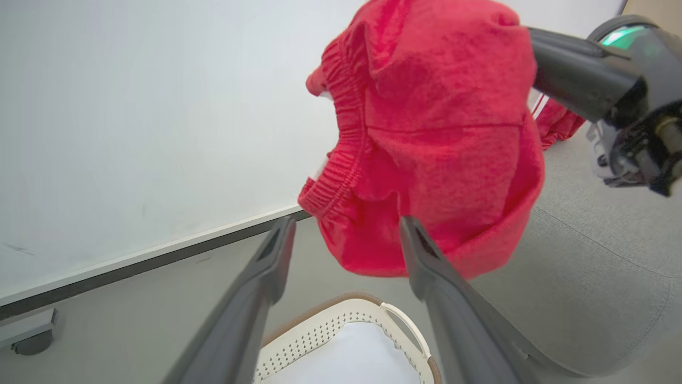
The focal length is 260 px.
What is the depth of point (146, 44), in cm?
47.2
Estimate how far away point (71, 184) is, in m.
0.526
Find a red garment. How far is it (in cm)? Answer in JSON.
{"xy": [424, 72], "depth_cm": 10.4}
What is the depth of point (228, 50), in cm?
54.0
